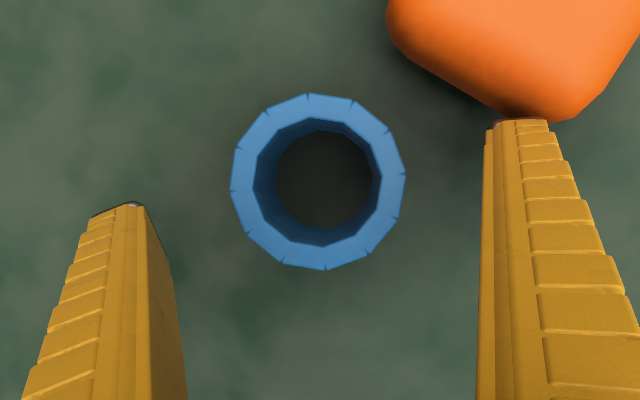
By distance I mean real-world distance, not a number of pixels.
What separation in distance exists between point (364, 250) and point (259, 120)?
2.11 inches

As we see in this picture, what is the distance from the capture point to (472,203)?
18.8 cm

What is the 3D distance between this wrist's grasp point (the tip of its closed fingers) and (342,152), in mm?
30

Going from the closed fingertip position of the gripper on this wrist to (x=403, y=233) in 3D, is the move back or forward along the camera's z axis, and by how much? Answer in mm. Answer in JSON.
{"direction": "forward", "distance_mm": 22}

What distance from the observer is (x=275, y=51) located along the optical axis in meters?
0.19

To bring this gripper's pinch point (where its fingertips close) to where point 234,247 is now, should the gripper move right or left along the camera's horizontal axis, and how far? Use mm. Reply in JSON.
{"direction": "left", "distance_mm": 36}

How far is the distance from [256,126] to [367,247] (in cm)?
5.3

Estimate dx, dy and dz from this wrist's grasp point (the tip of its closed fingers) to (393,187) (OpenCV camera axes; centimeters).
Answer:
(2.4, -0.2, -2.4)

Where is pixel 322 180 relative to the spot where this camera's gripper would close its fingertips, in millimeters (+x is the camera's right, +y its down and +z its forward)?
(2, -6, 23)

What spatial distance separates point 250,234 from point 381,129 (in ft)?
0.18

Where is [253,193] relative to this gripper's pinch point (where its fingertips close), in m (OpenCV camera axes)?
(-0.021, 0.000, -0.021)

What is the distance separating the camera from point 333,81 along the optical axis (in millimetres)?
188

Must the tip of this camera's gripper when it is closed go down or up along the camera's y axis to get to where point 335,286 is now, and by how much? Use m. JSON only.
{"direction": "down", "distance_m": 0.038}

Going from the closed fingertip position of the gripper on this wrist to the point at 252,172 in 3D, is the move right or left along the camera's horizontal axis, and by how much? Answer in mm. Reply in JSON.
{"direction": "left", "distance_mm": 21}

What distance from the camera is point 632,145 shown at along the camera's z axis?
183 mm

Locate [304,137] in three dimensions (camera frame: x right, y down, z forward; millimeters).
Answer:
(-6, -26, 190)

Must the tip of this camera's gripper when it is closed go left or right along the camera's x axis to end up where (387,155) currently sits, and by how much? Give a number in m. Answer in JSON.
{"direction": "right", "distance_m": 0.022}

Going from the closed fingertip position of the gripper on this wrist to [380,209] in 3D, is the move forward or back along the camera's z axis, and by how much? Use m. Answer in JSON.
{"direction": "back", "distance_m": 0.023}

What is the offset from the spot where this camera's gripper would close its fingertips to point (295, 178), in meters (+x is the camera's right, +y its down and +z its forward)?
(-0.009, -0.007, 0.023)

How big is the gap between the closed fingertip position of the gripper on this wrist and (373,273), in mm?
47
